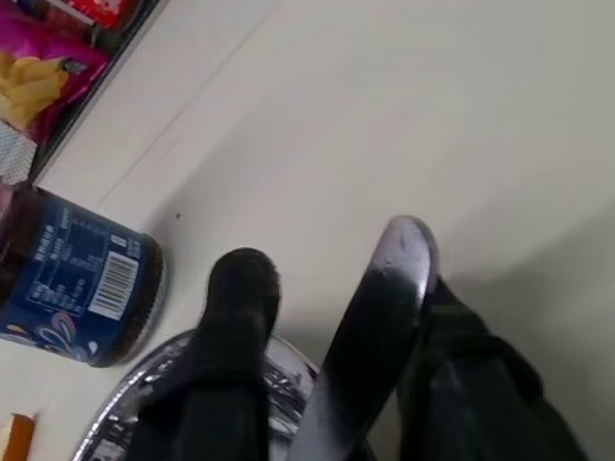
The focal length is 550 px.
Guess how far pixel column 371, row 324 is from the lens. 8.1 cm
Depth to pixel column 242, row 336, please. 7.7 cm
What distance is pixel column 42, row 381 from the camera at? 27.9 cm
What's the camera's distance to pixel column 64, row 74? 47.6 cm
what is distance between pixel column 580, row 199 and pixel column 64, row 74 47.6 cm
